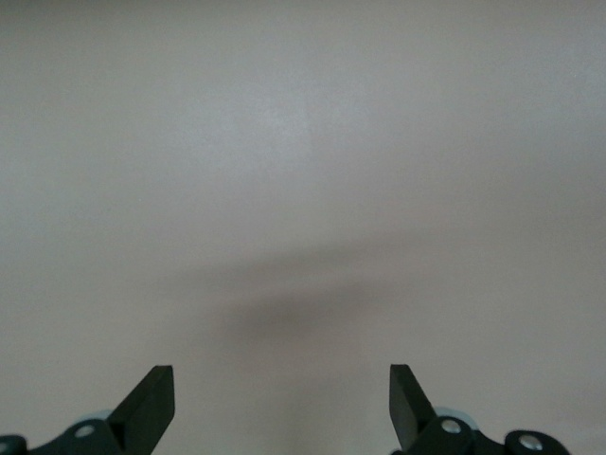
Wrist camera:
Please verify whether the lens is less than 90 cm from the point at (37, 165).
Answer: yes
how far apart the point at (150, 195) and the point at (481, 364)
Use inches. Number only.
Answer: 24
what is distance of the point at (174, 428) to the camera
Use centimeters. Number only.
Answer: 60
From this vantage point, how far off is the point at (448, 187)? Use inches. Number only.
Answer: 22
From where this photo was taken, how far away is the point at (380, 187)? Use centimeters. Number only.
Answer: 56
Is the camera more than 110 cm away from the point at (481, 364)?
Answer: no
